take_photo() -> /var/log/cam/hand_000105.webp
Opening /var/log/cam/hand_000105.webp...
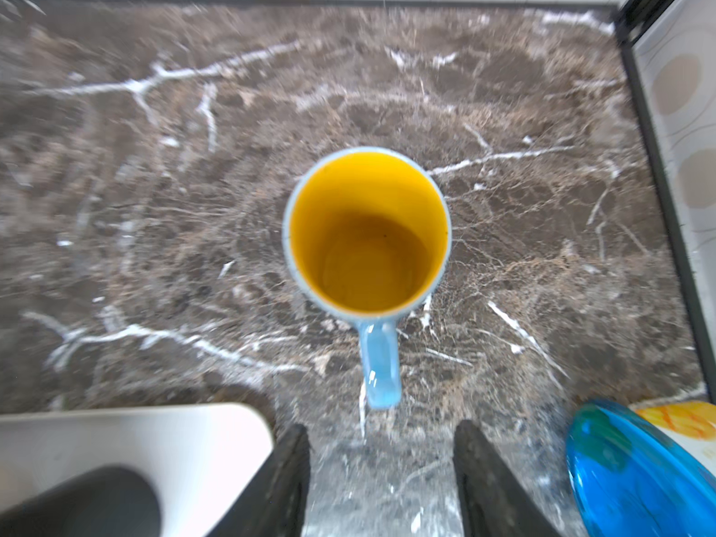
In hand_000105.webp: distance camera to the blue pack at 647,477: 16.6 cm
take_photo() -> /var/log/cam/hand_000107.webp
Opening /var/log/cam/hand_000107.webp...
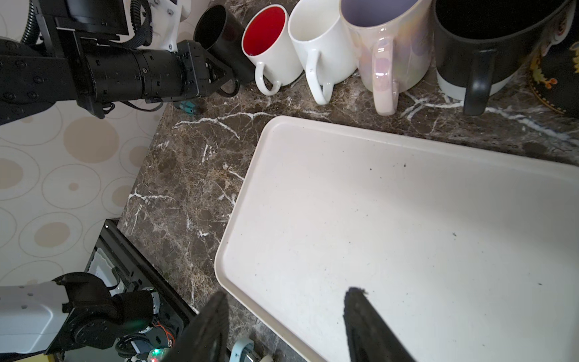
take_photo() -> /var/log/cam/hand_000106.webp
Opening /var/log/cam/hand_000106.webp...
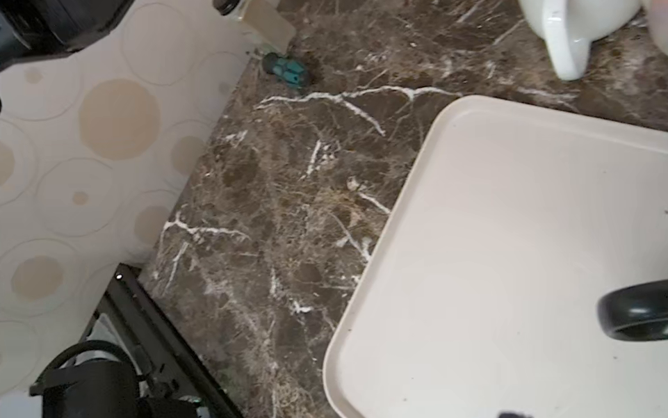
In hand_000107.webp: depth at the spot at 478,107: 19.0 cm
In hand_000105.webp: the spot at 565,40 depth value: 31.0 cm
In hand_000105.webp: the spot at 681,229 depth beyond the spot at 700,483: 16.5 cm
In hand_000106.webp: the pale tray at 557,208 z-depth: 32.7 cm
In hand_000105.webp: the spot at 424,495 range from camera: 22.8 cm
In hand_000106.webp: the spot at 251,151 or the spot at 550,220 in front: the spot at 550,220
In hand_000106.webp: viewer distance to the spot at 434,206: 39.2 cm
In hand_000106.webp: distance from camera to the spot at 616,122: 30.8 cm
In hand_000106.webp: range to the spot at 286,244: 50.0 cm
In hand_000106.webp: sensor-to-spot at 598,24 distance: 32.5 cm
